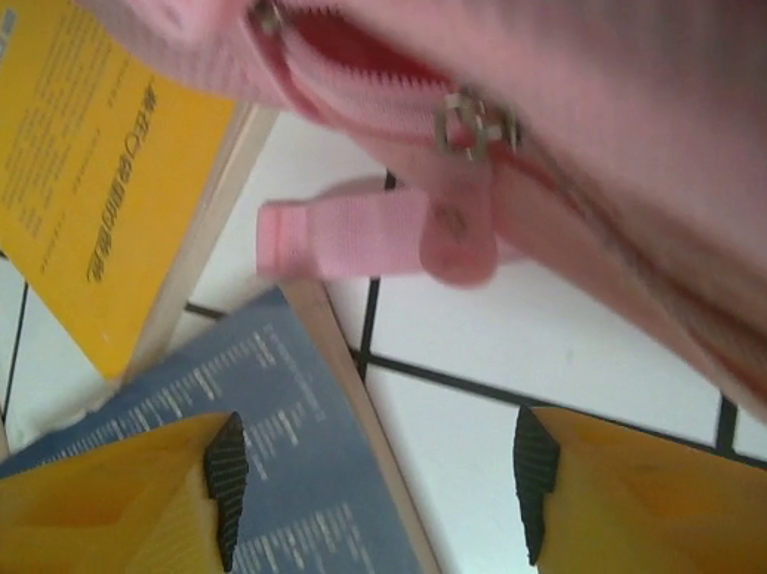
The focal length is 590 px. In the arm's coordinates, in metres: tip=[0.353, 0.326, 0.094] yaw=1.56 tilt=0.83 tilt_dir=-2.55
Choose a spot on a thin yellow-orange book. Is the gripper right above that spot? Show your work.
Thin yellow-orange book: at (86, 160)
Spot straight below the gripper: (530, 395)
Gap right in the picture ≈ -0.178 m
Gap up in the picture ≈ 0.094 m
Picture right, in the arm's axes = (cos(yaw), sin(yaw)) = (cos(1.56), sin(1.56)) = (0.011, 1.000)
Picture up, in the arm's axes = (-sin(yaw), cos(yaw)) = (-1.000, 0.011)
Move = gap right × picture right + gap up × picture up = -0.178 × (0.011, 1.000) + 0.094 × (-1.000, 0.011) = (-0.096, -0.177) m
Target = tip + move = (0.353, 0.326) + (-0.096, -0.177) = (0.257, 0.149) m
Length of the move = √((-0.096)² + (-0.177)²) = 0.201 m
Lined up (within 0.02 m)? 0.201 ≥ 0.02, so no
